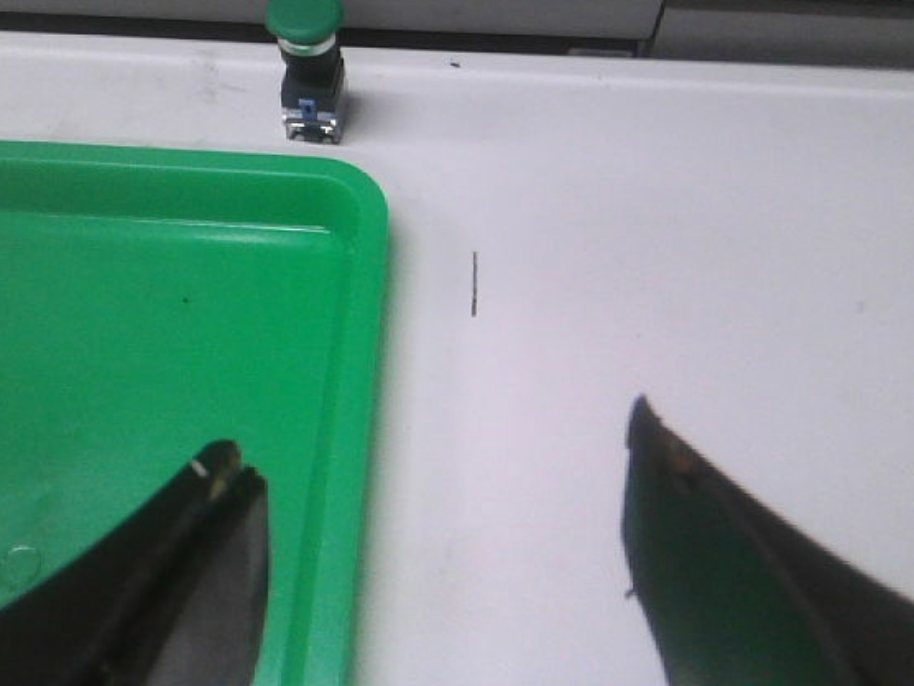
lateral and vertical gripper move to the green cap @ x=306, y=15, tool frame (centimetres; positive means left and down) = [+6.1, -4.9]
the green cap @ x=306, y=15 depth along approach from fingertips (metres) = 0.307
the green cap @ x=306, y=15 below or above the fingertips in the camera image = above
